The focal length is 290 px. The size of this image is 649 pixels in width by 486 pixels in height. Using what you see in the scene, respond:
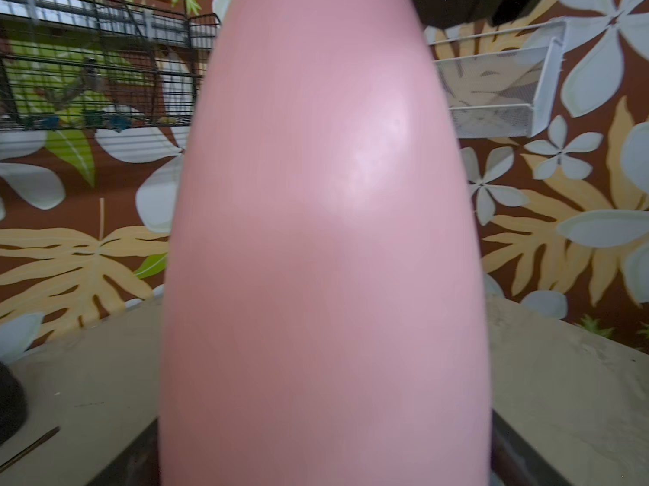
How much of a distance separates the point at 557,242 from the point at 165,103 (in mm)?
703

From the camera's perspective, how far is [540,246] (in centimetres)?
53.5

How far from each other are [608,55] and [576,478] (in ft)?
1.67

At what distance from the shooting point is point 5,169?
0.36 metres

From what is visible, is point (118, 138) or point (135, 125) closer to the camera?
point (135, 125)

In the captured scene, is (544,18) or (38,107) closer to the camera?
(38,107)

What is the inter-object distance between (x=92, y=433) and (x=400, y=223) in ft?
1.34

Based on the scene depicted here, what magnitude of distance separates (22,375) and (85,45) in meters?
0.40

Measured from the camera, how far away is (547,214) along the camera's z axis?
0.51 metres

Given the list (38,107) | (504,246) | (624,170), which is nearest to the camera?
(38,107)

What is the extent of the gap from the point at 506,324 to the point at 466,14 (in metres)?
0.50

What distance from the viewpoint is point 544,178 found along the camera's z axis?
499 mm

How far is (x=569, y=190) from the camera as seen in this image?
0.48 meters

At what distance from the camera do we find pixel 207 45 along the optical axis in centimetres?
45.8

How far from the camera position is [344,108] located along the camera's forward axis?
5.2 cm

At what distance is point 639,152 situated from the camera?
413 mm

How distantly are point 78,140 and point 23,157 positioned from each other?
61 mm

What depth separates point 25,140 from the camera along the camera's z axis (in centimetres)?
36.2

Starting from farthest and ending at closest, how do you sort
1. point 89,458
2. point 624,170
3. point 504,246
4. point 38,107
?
point 504,246
point 624,170
point 38,107
point 89,458

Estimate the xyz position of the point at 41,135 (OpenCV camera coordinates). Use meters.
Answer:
(-0.359, -0.129, 0.372)

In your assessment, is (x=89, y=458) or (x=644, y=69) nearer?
(x=89, y=458)

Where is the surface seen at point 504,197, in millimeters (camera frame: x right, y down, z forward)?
(345, -83, 550)

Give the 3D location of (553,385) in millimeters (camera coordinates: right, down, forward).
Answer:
(301, 174, 379)
